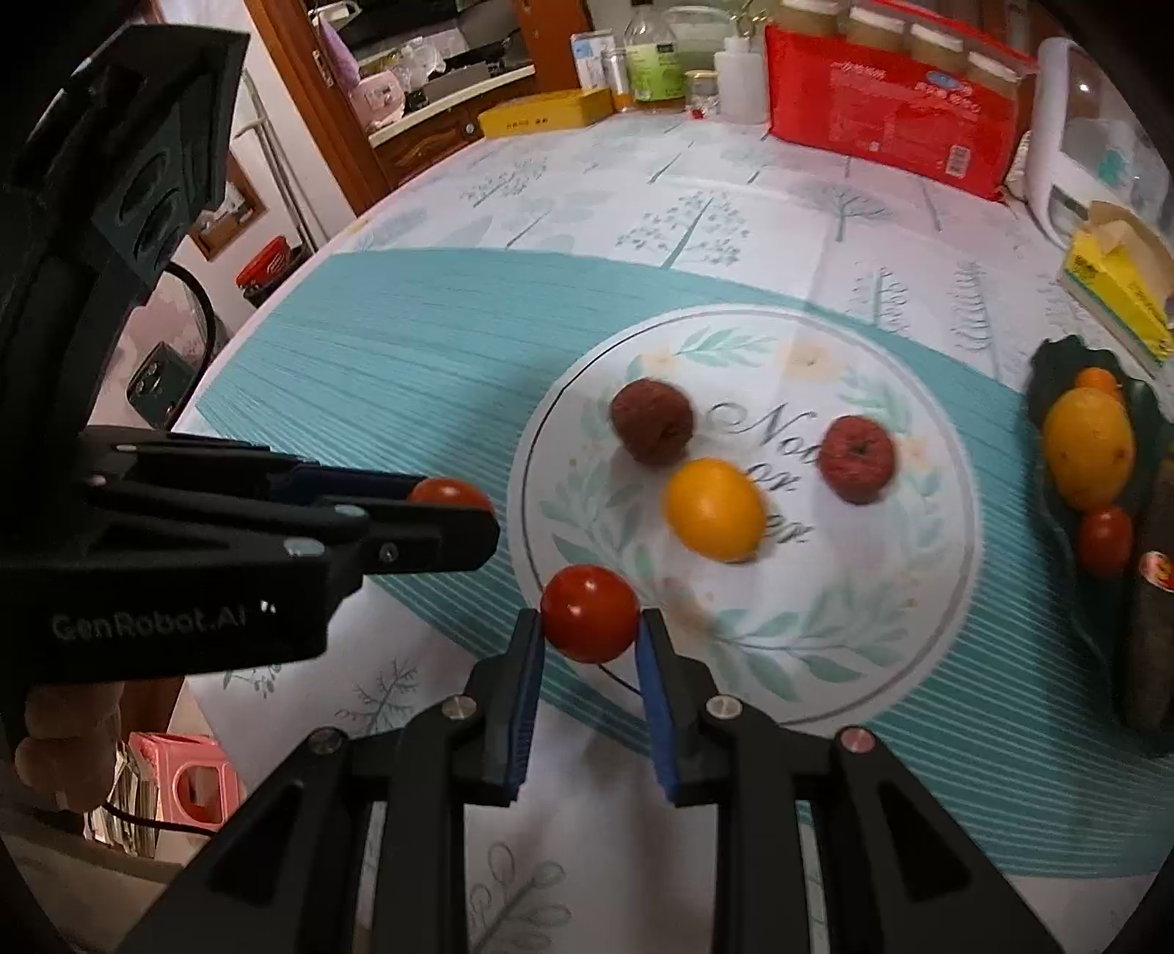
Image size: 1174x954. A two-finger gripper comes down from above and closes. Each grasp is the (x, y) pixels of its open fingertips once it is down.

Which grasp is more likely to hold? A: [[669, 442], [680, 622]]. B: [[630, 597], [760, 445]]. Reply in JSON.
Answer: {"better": "B", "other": "blocked"}

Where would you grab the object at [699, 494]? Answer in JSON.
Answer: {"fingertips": [[633, 514], [792, 534]]}

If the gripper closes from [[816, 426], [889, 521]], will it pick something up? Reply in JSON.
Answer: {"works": true}

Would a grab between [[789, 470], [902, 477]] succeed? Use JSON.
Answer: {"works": true}

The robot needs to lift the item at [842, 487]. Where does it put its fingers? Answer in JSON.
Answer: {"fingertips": [[793, 440], [903, 509]]}

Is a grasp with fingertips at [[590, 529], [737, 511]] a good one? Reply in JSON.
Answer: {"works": false, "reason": "misses"}

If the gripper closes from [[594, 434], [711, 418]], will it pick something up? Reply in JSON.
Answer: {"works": true}

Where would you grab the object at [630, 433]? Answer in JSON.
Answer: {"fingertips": [[588, 443], [721, 428]]}

